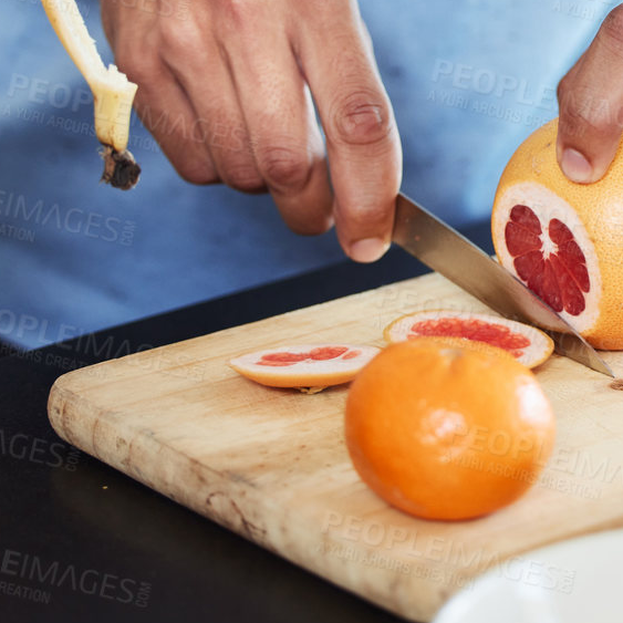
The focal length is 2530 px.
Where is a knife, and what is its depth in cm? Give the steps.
Pixel: (484, 279)
Edges: (393, 213), (614, 376)
Size in the image = √((614 - 393)² + (376 - 213)²) = 275 px
Real size ≈ 10.5 cm
Depth = focal length · real size / size in the image = 2530 · 10.5 / 275 = 96.6 cm
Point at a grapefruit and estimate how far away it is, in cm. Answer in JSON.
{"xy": [611, 232], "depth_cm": 93.6}
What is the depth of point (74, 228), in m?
1.094
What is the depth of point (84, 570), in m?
0.804
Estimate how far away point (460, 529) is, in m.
0.809
